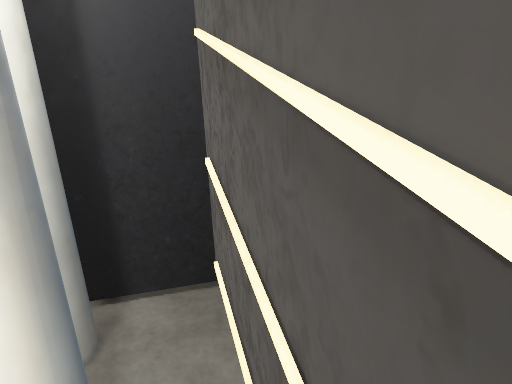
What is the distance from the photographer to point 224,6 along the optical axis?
1.616 feet

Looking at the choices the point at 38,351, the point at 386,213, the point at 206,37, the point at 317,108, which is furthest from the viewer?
the point at 38,351

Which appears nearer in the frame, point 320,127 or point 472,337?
point 472,337

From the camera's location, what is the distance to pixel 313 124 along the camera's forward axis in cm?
25.7

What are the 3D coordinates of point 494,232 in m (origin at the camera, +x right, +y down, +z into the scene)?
(0.056, 0.010, 0.106)

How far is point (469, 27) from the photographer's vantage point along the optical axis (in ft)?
0.40

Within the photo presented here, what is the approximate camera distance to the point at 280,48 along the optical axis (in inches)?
11.91

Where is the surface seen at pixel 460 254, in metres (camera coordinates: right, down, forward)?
(0.063, 0.019, 0.139)

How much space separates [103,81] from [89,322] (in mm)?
1286

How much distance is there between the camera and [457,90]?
0.13m

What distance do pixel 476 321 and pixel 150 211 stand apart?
264.5cm

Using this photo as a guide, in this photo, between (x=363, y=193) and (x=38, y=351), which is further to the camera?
(x=38, y=351)

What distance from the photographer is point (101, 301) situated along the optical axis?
2913 mm

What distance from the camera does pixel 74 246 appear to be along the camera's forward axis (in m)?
2.27

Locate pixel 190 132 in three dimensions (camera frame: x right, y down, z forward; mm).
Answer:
(-372, -338, 2555)

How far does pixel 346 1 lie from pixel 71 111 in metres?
2.42

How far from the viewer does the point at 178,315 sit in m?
2.76

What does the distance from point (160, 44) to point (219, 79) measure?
1902 millimetres

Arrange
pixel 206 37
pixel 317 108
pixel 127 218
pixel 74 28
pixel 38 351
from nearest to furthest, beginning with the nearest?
pixel 317 108
pixel 206 37
pixel 38 351
pixel 74 28
pixel 127 218

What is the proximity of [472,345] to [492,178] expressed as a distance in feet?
0.18

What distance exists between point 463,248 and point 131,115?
2.46m

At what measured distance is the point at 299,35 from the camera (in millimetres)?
262

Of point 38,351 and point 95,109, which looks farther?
point 95,109
